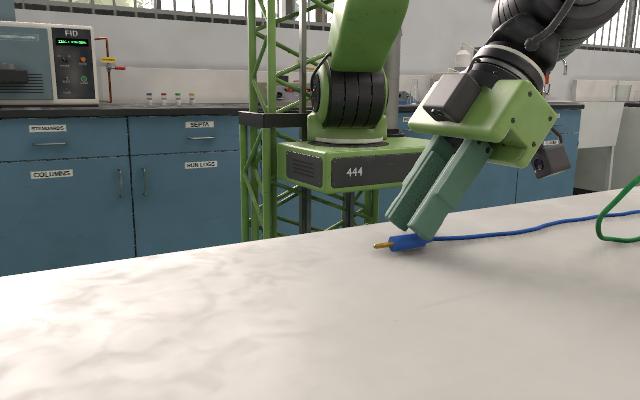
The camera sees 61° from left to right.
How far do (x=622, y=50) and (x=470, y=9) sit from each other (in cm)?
209.3

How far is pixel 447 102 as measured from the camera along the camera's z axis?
1.381ft

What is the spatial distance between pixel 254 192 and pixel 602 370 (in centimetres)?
106.6

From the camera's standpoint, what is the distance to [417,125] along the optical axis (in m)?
0.476

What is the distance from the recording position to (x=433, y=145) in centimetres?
46.1

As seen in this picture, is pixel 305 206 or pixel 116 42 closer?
pixel 305 206

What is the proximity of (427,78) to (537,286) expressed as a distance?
3.643m

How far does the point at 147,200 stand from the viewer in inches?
91.06

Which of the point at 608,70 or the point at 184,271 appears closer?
the point at 184,271

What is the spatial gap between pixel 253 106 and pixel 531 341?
103.0 centimetres

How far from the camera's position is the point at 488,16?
409.8 cm

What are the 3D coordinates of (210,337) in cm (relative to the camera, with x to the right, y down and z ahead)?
(-5.8, 7.3, 28.7)

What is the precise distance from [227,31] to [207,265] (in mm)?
2921

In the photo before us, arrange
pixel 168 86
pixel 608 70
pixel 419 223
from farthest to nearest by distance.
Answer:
1. pixel 608 70
2. pixel 168 86
3. pixel 419 223

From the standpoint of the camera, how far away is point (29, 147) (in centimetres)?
205.2

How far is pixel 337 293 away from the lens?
1.150 feet

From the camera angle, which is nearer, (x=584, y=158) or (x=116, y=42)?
(x=116, y=42)

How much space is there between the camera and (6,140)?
2.010 metres

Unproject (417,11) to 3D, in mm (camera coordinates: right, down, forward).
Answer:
(680, -1315, 3755)

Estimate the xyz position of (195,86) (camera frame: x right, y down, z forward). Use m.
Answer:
(-0.696, -0.635, 3.011)

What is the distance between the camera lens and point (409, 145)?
111.6 centimetres

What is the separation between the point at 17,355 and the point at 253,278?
0.153 metres

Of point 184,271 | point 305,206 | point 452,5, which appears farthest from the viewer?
point 452,5
